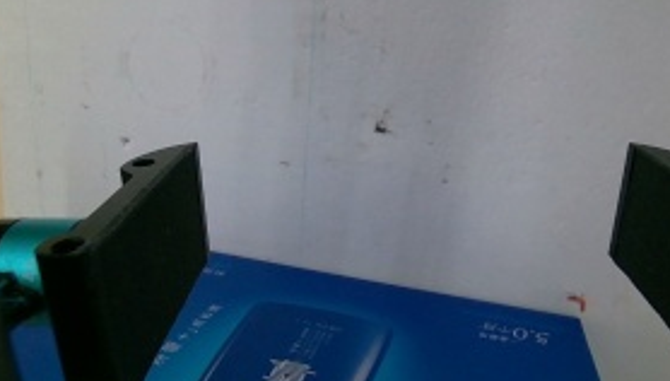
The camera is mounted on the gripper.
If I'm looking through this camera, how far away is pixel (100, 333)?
Roughly 73 mm.
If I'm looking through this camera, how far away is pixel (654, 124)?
Roughly 236 mm.
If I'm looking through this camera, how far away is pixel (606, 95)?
Roughly 238 mm.
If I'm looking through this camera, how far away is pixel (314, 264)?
Roughly 302 mm.
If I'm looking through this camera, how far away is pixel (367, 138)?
Roughly 275 mm.
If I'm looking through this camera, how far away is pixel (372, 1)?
Roughly 257 mm.
